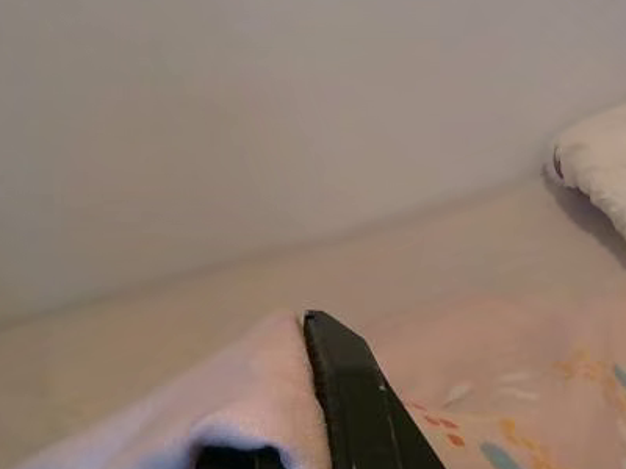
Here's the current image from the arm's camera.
Distance of the spot at (423, 246) from the lens?
88.8 cm.
What depth does the camera see the spot at (193, 455) at?
7.5 cm.
please estimate depth for the spot at (437, 174)
94.5 cm.
Depth reading at the spot at (248, 207)?
93.9 cm.
I'm checking: the spot at (232, 105) further than 110 cm from the camera? Answer yes or no.
No.
